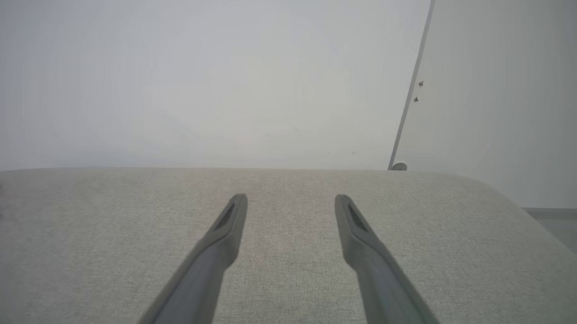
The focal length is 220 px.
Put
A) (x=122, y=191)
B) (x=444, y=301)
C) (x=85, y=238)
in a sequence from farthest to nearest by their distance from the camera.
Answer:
1. (x=122, y=191)
2. (x=85, y=238)
3. (x=444, y=301)

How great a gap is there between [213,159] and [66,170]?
0.305m

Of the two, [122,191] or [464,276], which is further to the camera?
[122,191]

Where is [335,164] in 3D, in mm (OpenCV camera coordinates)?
(126, -40, 601)

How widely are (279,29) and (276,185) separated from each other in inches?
12.82

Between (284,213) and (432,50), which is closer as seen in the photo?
(284,213)

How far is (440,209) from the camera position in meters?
0.311

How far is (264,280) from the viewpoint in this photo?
0.214m

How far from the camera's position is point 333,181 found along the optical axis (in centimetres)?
37.3

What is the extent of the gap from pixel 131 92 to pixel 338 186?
20.75 inches

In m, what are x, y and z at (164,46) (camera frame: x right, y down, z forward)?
(-0.265, -0.286, 0.467)

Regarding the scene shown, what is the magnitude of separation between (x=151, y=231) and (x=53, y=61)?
552 millimetres

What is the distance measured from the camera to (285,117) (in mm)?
538

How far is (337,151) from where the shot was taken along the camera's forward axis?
581 millimetres

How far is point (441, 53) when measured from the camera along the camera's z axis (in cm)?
50.5

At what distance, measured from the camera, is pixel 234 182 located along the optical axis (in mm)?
369

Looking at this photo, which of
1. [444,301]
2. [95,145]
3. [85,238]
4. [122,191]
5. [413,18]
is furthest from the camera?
[95,145]

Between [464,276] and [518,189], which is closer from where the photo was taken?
[464,276]

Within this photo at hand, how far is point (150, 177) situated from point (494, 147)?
869 mm

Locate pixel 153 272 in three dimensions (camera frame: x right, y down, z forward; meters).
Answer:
(-0.136, 0.093, 0.221)

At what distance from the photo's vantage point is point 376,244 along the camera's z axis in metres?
0.078

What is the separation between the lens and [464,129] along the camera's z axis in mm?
597

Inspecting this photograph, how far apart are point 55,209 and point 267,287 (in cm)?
33.5
